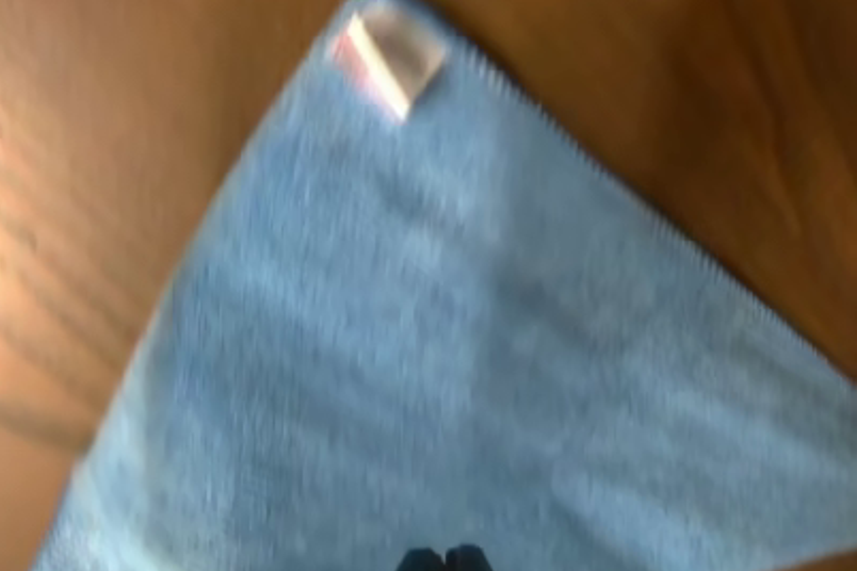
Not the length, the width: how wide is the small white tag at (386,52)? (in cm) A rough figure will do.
2 cm
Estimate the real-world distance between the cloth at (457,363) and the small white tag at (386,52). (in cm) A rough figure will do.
8 cm
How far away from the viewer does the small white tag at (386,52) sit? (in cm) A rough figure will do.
17 cm
